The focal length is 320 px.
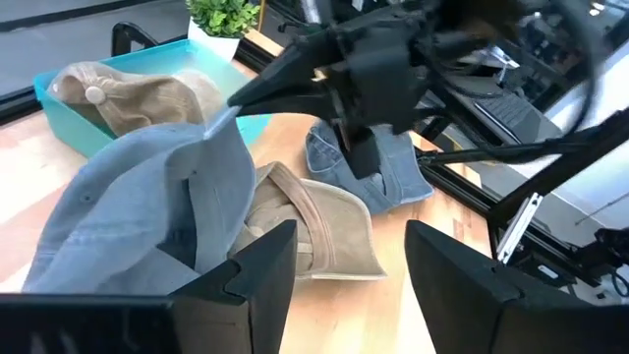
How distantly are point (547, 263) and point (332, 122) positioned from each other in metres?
0.742

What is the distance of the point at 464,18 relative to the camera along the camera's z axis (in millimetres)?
202

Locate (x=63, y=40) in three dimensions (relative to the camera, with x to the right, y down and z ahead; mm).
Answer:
(-1407, -777, 1744)

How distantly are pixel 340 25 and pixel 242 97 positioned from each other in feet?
0.302

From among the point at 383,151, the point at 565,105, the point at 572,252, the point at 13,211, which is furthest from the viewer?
the point at 565,105

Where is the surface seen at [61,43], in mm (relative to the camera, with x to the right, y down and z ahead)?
(-1397, -750, 1719)

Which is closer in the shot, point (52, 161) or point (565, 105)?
point (52, 161)

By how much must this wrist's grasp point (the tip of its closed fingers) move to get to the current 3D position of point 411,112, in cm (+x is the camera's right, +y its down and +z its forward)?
(5.0, -6.3, 9.4)

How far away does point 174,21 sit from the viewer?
7.778 feet

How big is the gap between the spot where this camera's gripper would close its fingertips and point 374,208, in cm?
43.2

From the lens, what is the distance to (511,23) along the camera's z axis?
186 millimetres

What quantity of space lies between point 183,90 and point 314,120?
345 millimetres

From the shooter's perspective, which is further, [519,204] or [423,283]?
[519,204]

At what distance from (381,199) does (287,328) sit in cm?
26.4

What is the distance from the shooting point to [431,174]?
0.715 metres

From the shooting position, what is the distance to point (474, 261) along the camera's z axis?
0.242 feet

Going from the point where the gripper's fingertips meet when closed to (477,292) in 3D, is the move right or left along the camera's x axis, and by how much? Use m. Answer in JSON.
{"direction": "right", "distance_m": 0.022}

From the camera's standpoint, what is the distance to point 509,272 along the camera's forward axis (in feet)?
0.226

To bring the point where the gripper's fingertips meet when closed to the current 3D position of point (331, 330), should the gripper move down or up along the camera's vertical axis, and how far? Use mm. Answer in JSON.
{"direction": "down", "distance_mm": 159}

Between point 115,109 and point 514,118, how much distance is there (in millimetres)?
1189

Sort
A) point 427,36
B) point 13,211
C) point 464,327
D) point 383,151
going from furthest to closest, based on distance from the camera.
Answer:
1. point 383,151
2. point 13,211
3. point 427,36
4. point 464,327

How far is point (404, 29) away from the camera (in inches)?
8.37

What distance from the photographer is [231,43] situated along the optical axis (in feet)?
1.940

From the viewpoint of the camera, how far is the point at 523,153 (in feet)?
2.036

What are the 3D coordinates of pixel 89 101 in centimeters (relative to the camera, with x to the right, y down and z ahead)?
(-23.9, -8.3, 33.1)

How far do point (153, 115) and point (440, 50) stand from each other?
0.295m

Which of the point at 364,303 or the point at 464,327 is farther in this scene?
the point at 364,303
